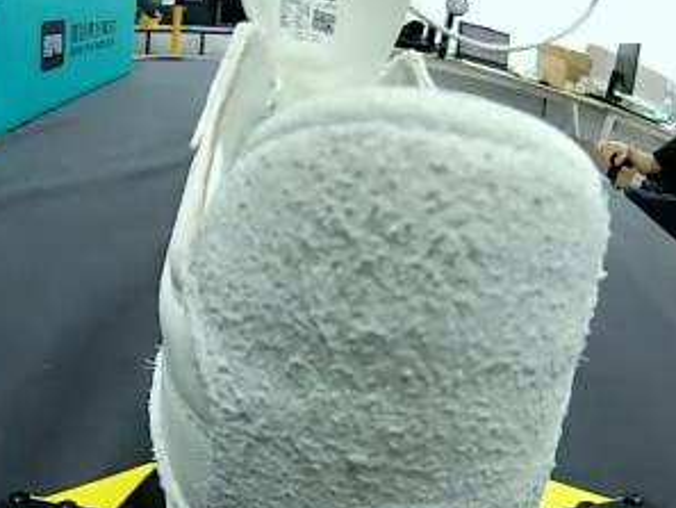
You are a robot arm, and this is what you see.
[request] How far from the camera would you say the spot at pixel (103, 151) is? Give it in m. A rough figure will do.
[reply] about 0.35 m
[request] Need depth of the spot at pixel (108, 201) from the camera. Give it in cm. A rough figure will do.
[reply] about 28 cm
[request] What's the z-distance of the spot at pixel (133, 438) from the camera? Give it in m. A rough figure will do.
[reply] about 0.13 m
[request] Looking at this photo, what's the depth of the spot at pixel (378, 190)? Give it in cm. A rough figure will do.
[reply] about 5 cm
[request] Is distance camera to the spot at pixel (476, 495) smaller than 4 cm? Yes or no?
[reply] no
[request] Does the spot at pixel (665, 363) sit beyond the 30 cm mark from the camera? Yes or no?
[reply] no
